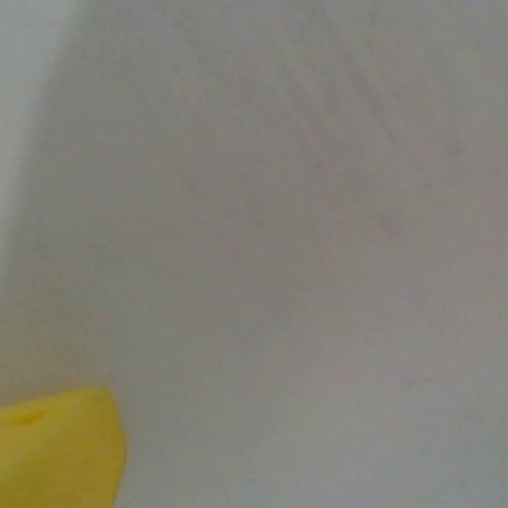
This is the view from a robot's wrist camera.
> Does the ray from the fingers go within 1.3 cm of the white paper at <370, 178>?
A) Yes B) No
B) No
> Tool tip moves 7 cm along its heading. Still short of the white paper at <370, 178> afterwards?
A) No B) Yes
A) No
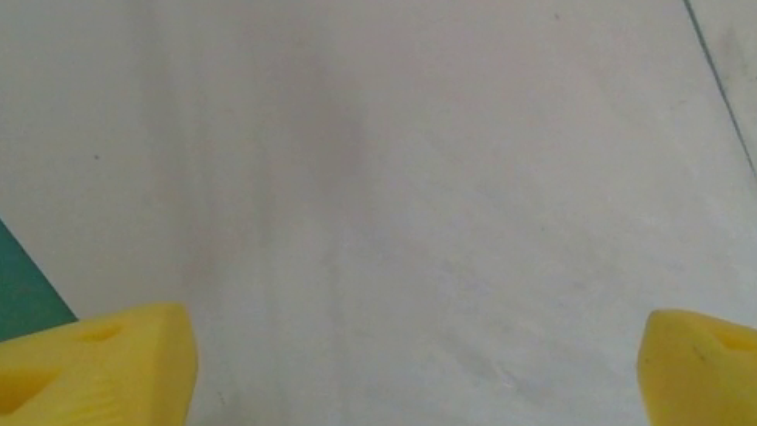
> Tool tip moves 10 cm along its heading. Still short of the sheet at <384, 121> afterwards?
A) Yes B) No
B) No
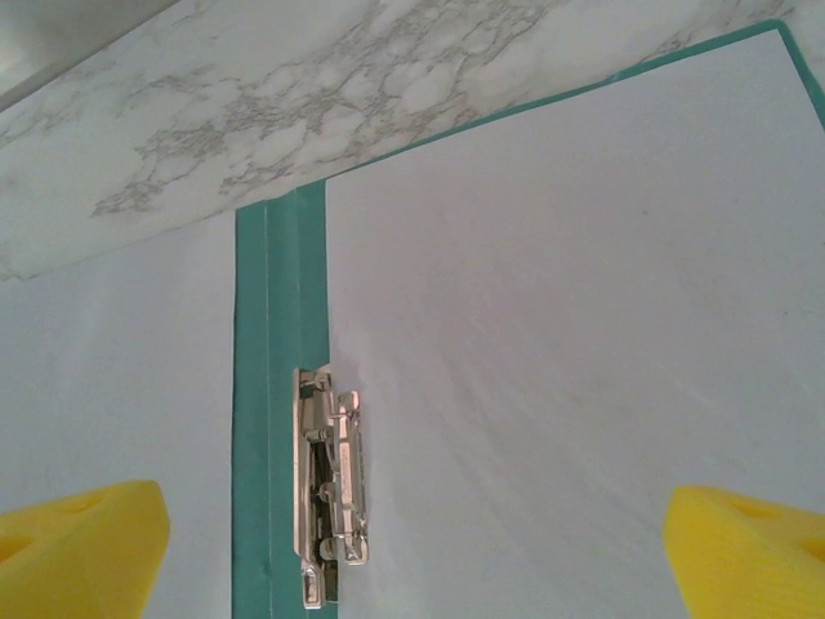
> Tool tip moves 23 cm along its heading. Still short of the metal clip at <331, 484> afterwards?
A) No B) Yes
A) No
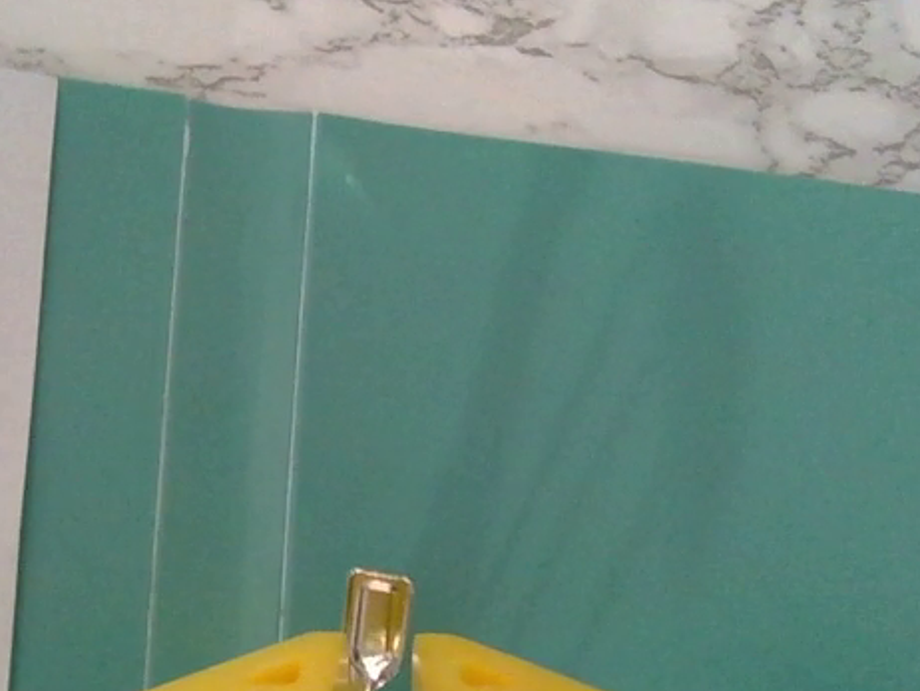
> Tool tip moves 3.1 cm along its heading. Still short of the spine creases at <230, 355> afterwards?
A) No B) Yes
B) Yes
